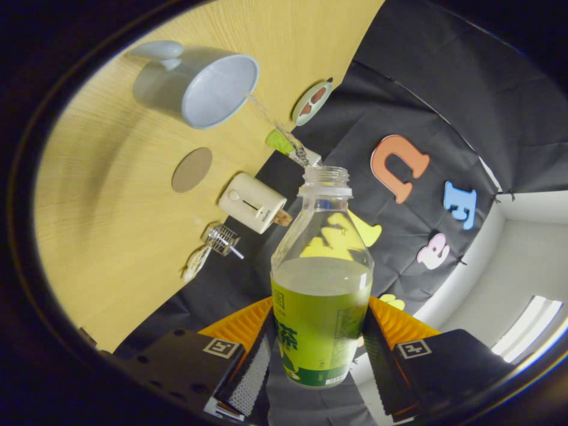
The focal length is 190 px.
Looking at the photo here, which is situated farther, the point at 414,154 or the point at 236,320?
the point at 414,154

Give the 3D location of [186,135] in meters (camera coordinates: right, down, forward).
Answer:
(-0.162, -0.138, 0.253)

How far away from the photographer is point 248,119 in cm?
37.6

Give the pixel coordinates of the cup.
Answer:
[200,84]

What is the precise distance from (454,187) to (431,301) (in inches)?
37.25

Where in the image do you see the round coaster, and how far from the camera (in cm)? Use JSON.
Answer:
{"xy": [192, 169], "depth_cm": 33.0}

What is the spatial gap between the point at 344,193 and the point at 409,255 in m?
1.06

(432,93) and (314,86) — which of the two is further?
(432,93)

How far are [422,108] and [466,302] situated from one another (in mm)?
1650

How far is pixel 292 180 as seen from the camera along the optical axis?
814 mm

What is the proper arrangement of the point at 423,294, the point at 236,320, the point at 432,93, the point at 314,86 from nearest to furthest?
the point at 236,320 → the point at 314,86 → the point at 432,93 → the point at 423,294

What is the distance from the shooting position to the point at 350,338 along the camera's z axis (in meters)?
0.09

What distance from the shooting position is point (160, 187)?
0.923 ft

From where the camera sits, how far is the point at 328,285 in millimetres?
80

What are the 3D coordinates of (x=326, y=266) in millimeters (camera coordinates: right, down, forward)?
(19, 28, 84)

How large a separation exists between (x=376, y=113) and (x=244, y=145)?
663 millimetres

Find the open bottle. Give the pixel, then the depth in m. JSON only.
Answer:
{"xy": [322, 279], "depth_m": 0.082}

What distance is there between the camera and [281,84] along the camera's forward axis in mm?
345

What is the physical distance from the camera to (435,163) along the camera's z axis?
2.468 feet

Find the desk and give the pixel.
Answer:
(113, 201)

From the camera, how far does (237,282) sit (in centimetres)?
89.8
